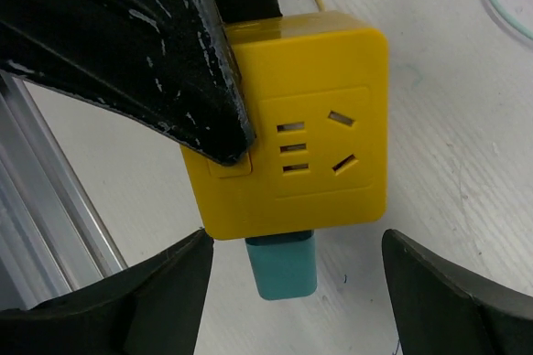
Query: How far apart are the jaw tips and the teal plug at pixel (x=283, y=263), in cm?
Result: approx. 1.6 cm
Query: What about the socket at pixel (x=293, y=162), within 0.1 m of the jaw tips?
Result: yes
